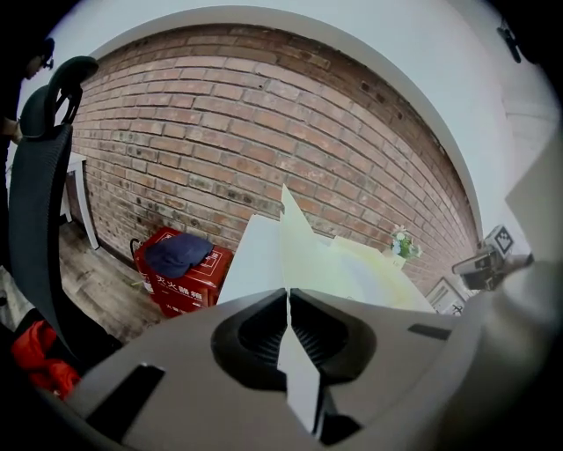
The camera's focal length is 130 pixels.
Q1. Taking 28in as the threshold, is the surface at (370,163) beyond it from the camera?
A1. No.

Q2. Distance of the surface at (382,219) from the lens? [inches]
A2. About 22.2in.

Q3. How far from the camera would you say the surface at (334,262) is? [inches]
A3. About 16.0in.

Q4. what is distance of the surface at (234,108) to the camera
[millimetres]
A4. About 355mm.

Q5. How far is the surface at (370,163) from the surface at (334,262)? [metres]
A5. About 0.415m.

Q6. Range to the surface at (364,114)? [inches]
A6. About 14.5in.

